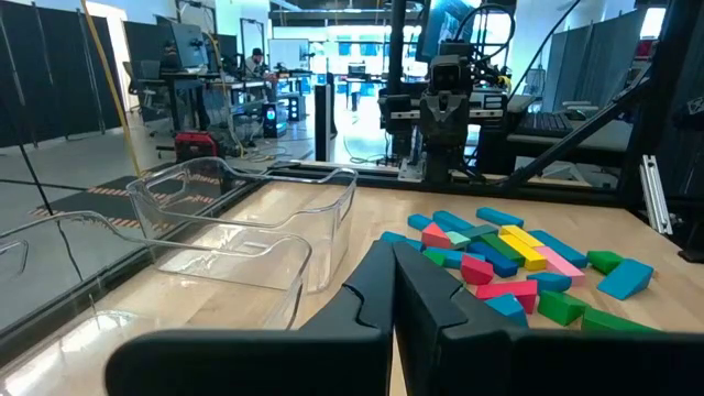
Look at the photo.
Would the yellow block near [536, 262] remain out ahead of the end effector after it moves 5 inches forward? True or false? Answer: True
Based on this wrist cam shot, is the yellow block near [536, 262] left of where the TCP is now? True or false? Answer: False
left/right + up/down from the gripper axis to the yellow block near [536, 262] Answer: 8.5 inches right and 6.6 inches down
